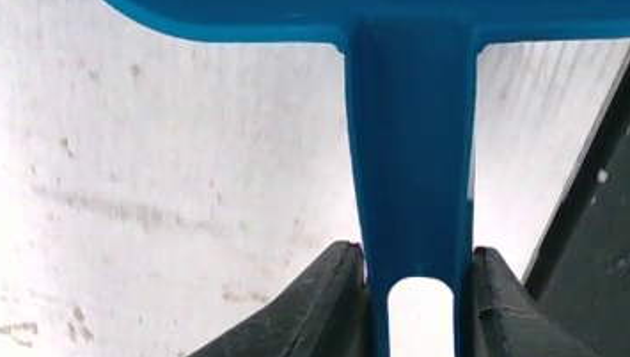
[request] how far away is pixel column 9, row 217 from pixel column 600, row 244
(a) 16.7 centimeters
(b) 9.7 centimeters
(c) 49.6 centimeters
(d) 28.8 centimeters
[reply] (a) 16.7 centimeters
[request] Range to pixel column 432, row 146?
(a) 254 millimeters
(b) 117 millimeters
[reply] (b) 117 millimeters
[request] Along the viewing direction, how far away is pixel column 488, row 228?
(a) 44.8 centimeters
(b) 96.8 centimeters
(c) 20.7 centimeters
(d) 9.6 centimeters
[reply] (c) 20.7 centimeters
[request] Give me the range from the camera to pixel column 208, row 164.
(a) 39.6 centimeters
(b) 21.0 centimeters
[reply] (b) 21.0 centimeters
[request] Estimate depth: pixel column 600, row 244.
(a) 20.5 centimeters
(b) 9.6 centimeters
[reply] (a) 20.5 centimeters
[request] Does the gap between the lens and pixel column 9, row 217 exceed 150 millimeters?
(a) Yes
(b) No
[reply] (a) Yes
